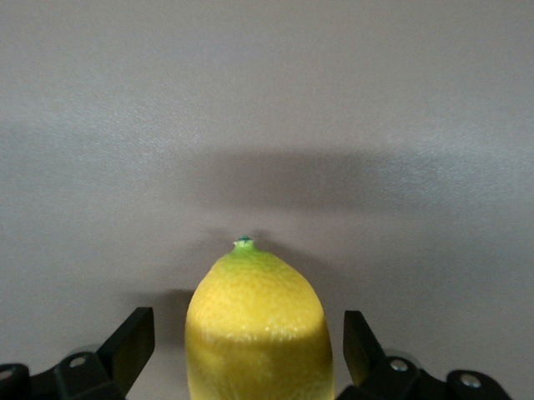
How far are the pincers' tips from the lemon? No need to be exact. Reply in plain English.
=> Approximately 5 cm.
